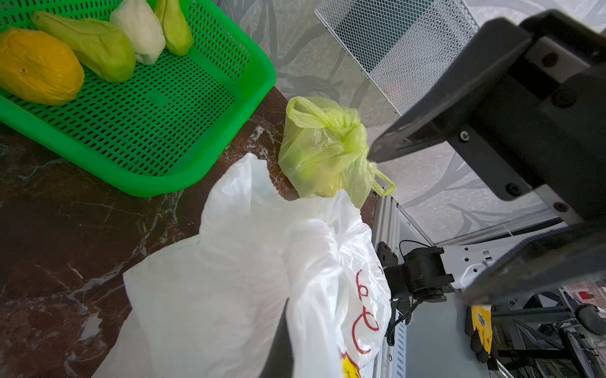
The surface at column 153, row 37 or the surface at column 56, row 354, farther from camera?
the surface at column 153, row 37
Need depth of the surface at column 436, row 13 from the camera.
about 406mm
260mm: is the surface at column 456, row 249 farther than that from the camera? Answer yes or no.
yes
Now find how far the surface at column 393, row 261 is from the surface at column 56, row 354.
about 576mm
